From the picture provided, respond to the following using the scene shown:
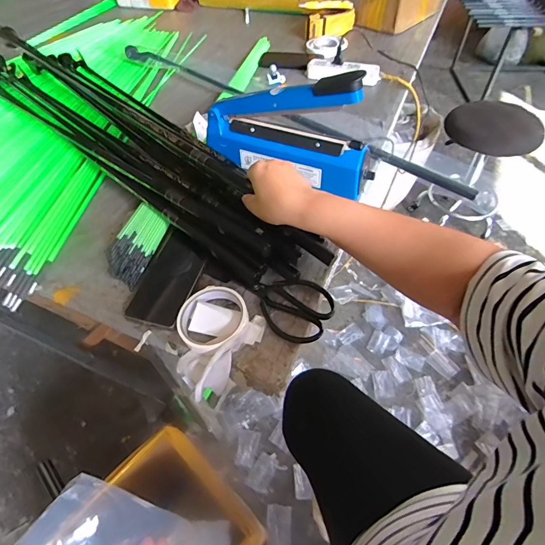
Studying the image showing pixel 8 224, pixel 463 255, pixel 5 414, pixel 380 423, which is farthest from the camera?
pixel 5 414

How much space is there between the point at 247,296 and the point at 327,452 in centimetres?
32.8

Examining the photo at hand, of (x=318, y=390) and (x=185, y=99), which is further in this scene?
(x=185, y=99)

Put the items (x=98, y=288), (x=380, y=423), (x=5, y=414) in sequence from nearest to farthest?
(x=98, y=288) < (x=380, y=423) < (x=5, y=414)

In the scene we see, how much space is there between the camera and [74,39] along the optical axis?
0.956 m

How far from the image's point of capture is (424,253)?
0.353m

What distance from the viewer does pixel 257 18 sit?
42.17 inches

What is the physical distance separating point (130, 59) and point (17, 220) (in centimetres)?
58.2

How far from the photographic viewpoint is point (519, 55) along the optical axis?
62.96 inches

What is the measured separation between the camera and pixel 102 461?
1069mm

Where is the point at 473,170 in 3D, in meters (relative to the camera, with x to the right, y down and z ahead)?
(0.717, -0.365, 1.265)

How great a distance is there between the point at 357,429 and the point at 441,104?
5.755 feet

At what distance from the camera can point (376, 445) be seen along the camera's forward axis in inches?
24.18

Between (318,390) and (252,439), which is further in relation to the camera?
(252,439)

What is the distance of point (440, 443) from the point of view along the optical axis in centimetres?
103.3

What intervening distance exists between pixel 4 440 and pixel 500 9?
2.310 metres

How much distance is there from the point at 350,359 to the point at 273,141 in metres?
0.834

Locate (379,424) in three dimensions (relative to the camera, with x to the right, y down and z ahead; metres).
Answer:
(0.183, 0.258, 0.632)

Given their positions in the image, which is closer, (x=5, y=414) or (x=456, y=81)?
(x=5, y=414)

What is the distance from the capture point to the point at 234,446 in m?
1.076

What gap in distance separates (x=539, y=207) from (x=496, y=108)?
0.480 m

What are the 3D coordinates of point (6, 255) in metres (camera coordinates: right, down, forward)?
(-0.392, -0.026, 0.531)

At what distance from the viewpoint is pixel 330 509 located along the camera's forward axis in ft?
1.852
